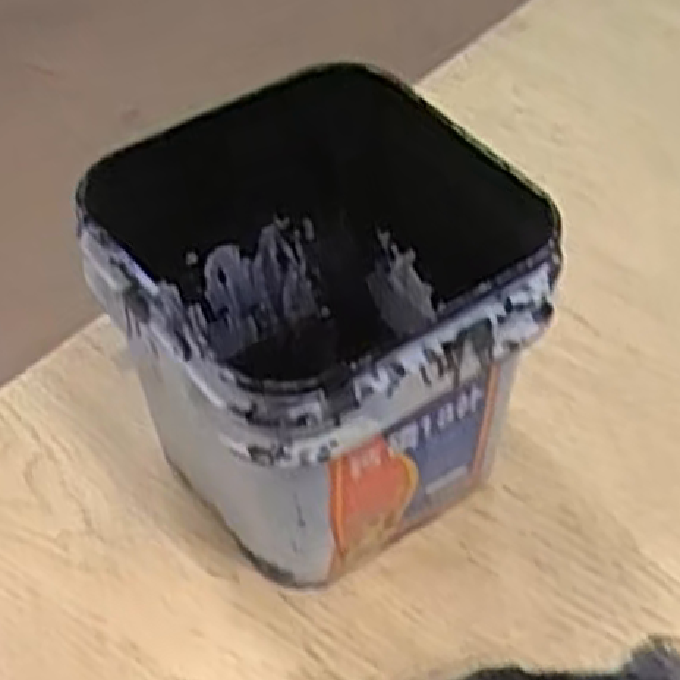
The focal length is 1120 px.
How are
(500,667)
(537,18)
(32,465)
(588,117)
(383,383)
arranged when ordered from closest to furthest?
(383,383)
(500,667)
(32,465)
(588,117)
(537,18)

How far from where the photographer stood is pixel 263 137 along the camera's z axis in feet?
2.212

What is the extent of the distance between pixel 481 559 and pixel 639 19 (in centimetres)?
61.2

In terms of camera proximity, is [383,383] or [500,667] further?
[500,667]

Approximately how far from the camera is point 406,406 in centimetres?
55.6

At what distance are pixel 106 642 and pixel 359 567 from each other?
0.513 ft

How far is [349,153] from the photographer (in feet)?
2.271

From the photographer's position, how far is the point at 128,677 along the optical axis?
0.622 m

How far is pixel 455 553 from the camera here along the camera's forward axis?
67.8 centimetres

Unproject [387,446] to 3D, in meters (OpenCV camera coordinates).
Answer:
(0.025, 0.056, 0.592)

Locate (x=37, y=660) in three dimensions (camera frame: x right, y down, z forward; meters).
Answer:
(-0.174, 0.184, 0.632)

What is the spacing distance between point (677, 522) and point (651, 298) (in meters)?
0.197

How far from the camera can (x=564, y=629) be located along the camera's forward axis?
640 mm

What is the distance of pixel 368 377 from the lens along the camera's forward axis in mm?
530

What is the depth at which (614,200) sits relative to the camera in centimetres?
90.6

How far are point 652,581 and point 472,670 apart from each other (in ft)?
0.414

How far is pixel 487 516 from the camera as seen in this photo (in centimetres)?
69.4

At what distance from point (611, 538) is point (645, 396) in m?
0.118

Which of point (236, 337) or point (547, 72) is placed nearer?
point (236, 337)

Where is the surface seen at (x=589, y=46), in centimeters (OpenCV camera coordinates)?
(22.9, -26.7, 105.8)

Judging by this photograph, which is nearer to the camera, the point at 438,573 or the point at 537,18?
the point at 438,573

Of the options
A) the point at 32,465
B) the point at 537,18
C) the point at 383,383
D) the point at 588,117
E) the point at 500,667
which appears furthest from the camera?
the point at 537,18

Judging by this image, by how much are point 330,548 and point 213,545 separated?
95 mm
